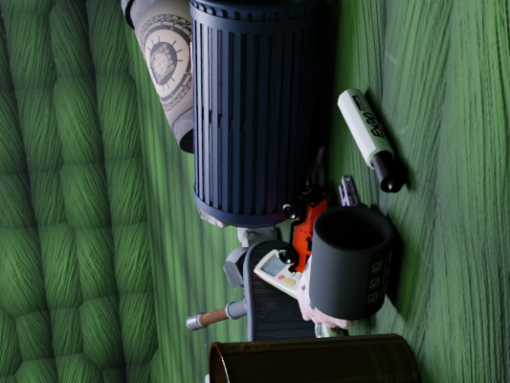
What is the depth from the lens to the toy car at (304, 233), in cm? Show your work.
Edges: (320, 186), (290, 270)
Physical size across the view ~ 9.5 cm
Size in pixels = sqrt((320 - 290)**2 + (270 - 186)**2) = 89 px
Focal length ~ 880 px
Depth = focal length * physical size / size in pixels = 880 * 9.5 / 89 = 93.9 cm
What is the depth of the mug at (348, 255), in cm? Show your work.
Edges: (355, 205), (355, 321)
Physical size across the view ~ 10.6 cm
Size in pixels = 321 - 205 = 116 px
Depth = focal length * physical size / size in pixels = 880 * 10.6 / 116 = 80.4 cm
